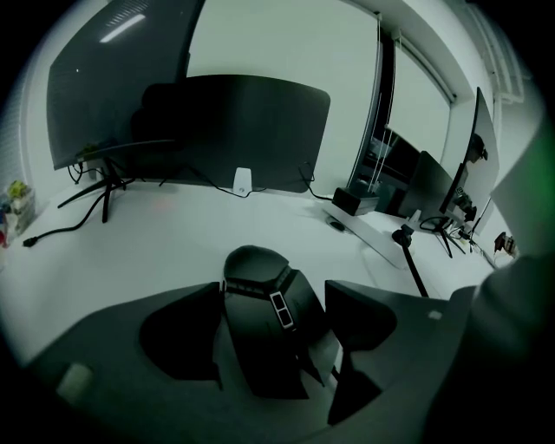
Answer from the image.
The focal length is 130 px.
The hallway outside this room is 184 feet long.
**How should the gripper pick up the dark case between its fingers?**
Close the fingers gently on both sides of the case and lift it straight up without squeezing hard.

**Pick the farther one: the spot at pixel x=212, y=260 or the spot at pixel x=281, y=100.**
spot at pixel x=281, y=100

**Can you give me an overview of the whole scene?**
A gripper with dark fingers is reaching toward a dark, rounded case on a white desk. Several dark monitors stand around the desk, with black cables running along its surface. Pale walls and window blinds are visible behind them.

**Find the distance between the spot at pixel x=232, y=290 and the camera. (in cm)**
8.9

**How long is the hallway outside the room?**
The hallway outside the room is 184 feet long.

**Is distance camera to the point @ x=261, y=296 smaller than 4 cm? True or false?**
False.

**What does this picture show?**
It shows a wide-angle view of a gripper over a white desk, with a dark case between its fingers and monitors in the background.

